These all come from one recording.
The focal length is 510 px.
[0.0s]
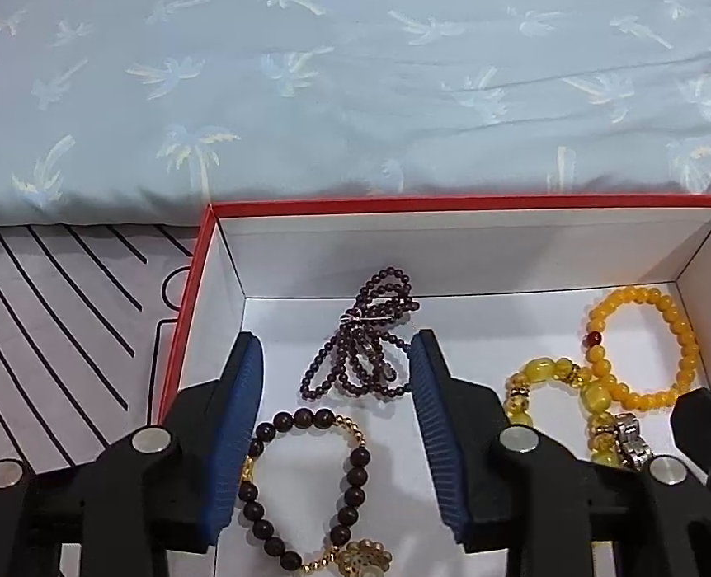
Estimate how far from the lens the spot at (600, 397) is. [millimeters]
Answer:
197mm from the camera.
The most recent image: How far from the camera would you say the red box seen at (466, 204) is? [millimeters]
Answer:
Roughly 184mm.
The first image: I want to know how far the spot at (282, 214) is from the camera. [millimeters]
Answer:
It's roughly 185mm from the lens.
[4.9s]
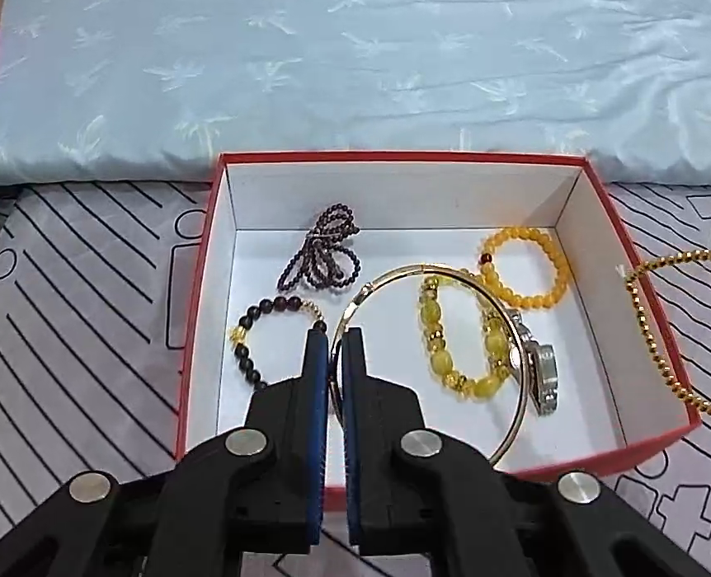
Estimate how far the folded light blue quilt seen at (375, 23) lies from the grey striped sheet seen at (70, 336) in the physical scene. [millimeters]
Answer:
It's about 371mm.
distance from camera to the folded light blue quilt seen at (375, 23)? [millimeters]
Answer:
424mm, roughly.
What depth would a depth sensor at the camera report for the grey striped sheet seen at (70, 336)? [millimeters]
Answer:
Somewhere near 266mm.
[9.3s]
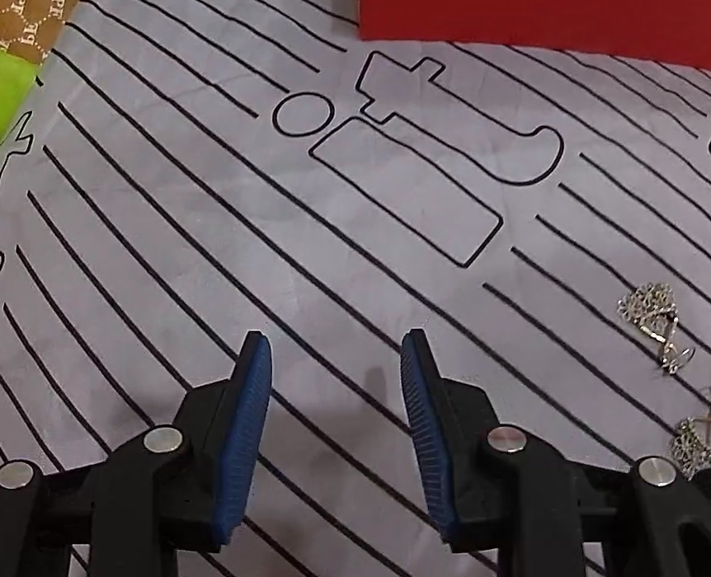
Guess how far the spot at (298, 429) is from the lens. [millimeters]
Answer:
Close to 158mm.
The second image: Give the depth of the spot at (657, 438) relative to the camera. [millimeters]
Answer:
187mm from the camera.
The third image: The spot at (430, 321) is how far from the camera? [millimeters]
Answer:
It's roughly 170mm from the lens.
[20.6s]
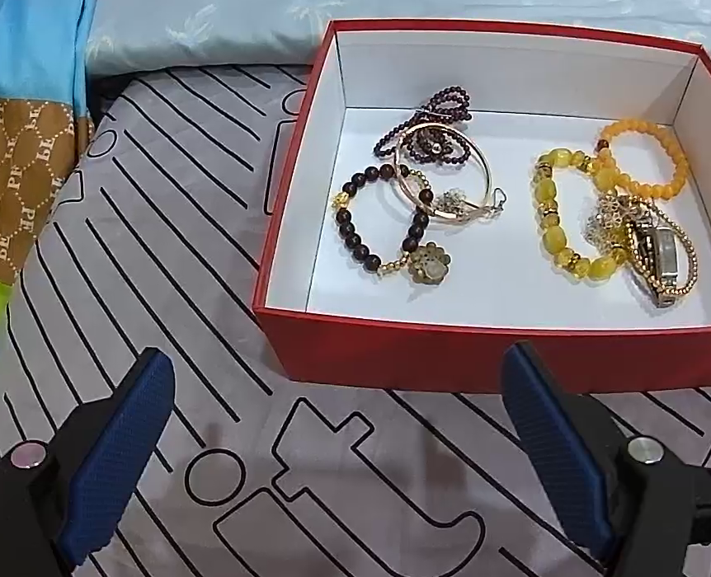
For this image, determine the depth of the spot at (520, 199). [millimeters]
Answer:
Approximately 257mm.
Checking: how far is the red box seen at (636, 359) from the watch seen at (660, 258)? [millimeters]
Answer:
Around 76mm.
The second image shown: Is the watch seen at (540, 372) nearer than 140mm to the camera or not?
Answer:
No
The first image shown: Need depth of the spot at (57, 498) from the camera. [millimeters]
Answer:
I'd say 70mm.
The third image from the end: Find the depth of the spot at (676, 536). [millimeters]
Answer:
219mm, roughly.
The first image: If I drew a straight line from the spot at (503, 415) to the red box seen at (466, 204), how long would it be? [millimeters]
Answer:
Approximately 108mm.
